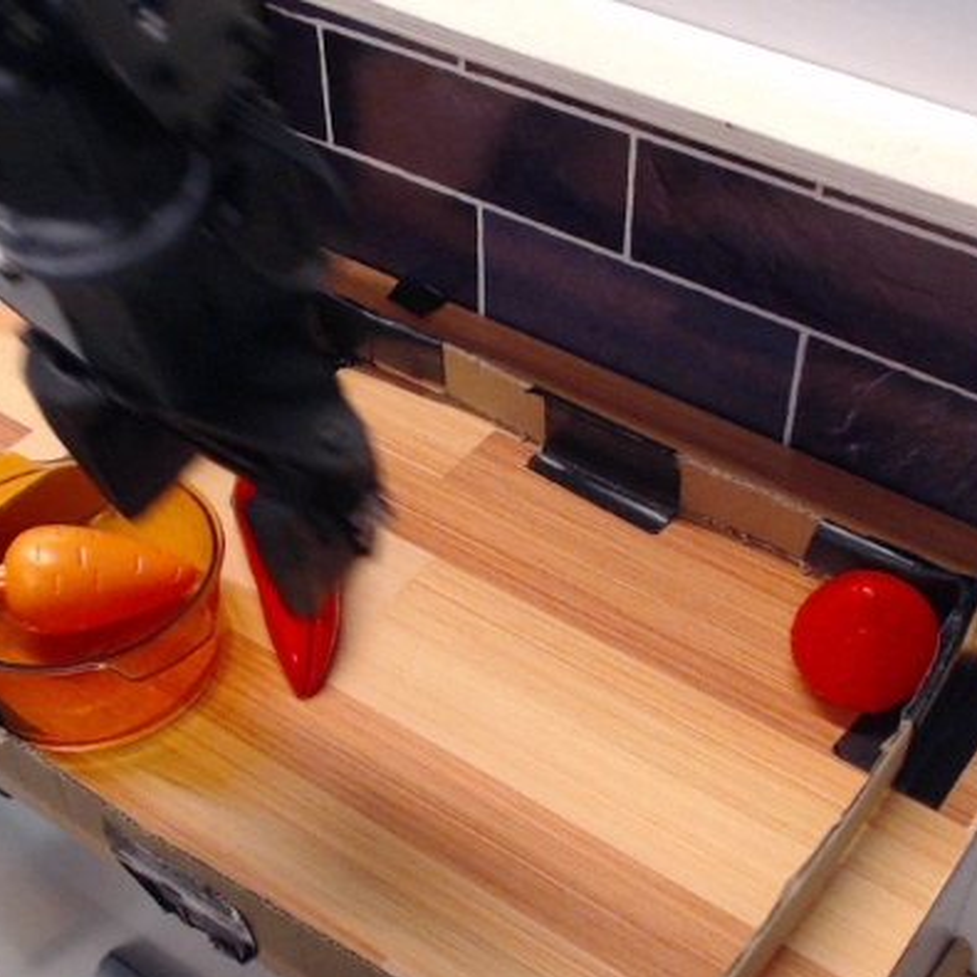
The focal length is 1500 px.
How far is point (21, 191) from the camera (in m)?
0.254
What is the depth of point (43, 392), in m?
0.324
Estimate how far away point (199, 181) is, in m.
0.263
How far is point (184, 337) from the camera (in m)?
0.282
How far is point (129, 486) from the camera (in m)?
0.354
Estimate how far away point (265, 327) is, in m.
0.302
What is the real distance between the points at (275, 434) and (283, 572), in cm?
4.0
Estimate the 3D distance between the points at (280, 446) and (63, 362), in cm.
6.7
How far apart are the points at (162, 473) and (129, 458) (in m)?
0.014
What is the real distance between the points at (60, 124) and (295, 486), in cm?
8.7
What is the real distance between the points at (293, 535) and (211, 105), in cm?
8.5
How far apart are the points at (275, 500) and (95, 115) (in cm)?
8.8
